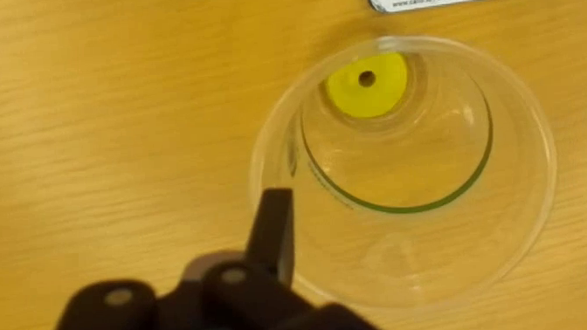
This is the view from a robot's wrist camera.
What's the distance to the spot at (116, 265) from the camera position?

34.0 cm

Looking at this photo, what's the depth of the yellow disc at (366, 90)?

28.4 cm

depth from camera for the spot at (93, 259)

33.9 cm

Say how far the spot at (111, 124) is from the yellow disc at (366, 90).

12.0 cm

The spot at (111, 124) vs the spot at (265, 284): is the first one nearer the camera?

no

